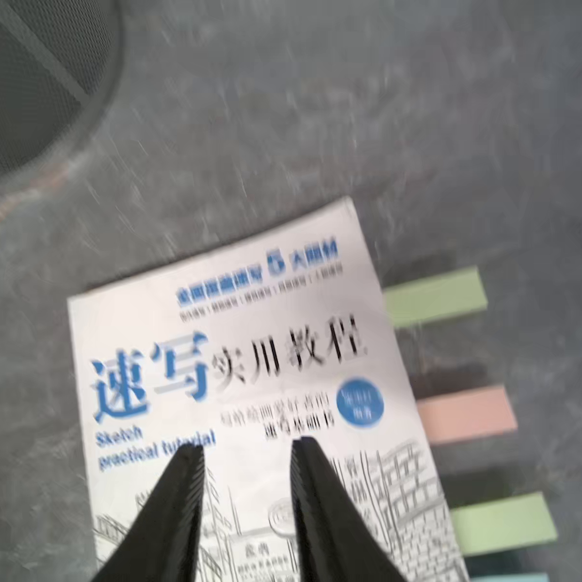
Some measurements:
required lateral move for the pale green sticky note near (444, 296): right
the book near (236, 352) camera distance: 8 inches
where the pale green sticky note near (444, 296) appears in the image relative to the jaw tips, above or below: above
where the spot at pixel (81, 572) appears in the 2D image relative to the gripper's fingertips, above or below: below
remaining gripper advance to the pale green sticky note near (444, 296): 4 inches
